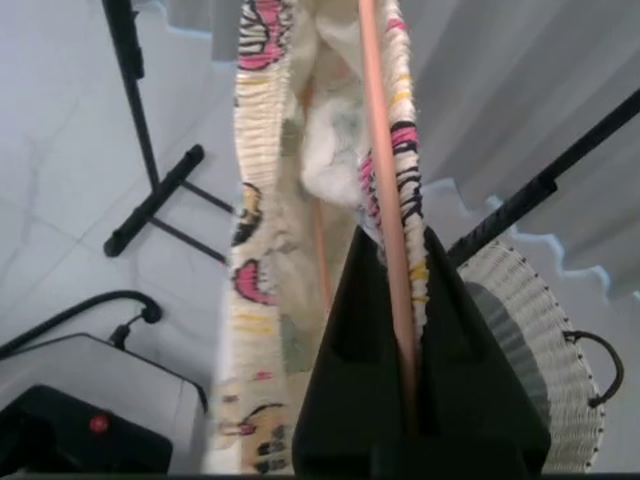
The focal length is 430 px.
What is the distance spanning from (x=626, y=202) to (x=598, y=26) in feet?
1.774

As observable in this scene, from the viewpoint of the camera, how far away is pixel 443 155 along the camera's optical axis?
135.5 cm

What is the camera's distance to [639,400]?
1.317 meters

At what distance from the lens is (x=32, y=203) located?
117.0 centimetres

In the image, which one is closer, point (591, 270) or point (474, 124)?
point (474, 124)

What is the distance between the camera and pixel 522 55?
1.004 meters

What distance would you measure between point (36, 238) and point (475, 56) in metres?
1.206

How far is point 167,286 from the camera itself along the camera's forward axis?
3.783 ft

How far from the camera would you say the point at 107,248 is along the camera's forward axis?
3.760ft

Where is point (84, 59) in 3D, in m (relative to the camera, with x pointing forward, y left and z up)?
(1.388, 0.727, 0.561)

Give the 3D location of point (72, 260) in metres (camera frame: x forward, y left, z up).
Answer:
(1.131, 0.621, -0.053)

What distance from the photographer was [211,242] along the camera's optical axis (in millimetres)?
1230

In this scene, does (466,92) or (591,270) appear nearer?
(466,92)

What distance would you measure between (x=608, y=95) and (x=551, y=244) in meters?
0.627

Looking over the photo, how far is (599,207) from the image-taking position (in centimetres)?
122.7

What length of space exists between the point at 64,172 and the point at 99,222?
0.178 meters

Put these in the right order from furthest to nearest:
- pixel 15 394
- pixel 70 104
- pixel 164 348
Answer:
1. pixel 70 104
2. pixel 164 348
3. pixel 15 394

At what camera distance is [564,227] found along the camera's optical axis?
1358 mm

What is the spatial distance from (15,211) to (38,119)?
29.5 cm

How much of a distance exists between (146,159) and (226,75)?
0.554 metres

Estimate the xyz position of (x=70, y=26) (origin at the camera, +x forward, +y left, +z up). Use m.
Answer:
(1.428, 0.794, 0.683)

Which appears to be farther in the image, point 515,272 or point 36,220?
point 36,220

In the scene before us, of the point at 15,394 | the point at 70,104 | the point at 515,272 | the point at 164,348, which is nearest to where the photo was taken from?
the point at 15,394
